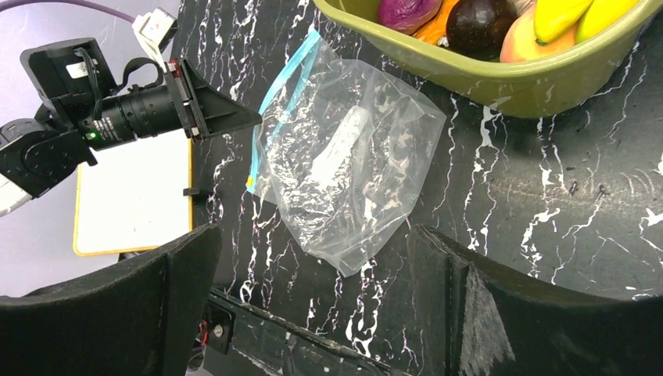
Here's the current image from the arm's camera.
Is the bag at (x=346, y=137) positioned less than 14 centimeters from the arm's fingertips? Reply YES or NO.
Answer: NO
